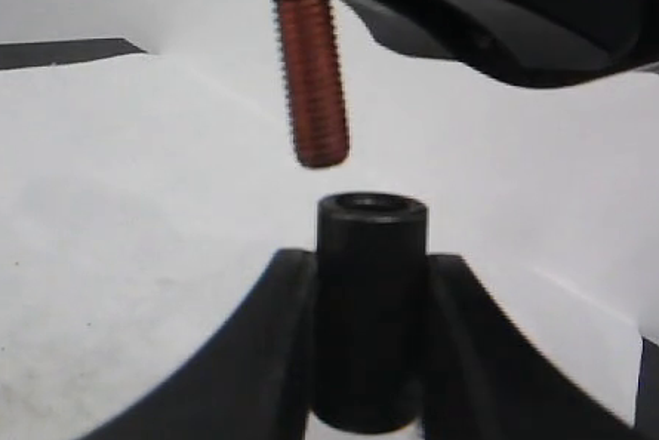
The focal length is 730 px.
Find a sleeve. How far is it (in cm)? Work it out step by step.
Location: (372, 233)
Opposite edges: (368, 433), (373, 193)
Size in pixels = √((373 - 368)² + (433 - 193)²) = 240 px
Real size ≈ 3.5 cm
Depth = focal length × real size / size in pixels = 730 × 3.5 / 240 = 10.6 cm
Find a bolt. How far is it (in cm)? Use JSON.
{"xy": [311, 71], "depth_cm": 11.0}
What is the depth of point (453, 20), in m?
0.150
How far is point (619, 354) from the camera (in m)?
0.621
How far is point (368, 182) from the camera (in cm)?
75.3
